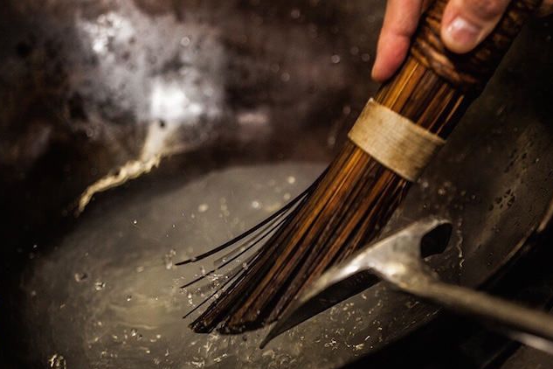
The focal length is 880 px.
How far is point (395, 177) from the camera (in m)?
0.501
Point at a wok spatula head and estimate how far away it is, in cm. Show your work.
Position in the image: (365, 269)
Edge pixels: (260, 344), (449, 222)
Size in pixels = √((449 - 260)² + (344 - 222)²) = 225 px
Real size ≈ 11.0 cm
Depth = focal length · real size / size in pixels = 880 · 11.0 / 225 = 43.0 cm
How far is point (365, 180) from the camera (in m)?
0.500
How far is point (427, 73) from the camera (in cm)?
49.7
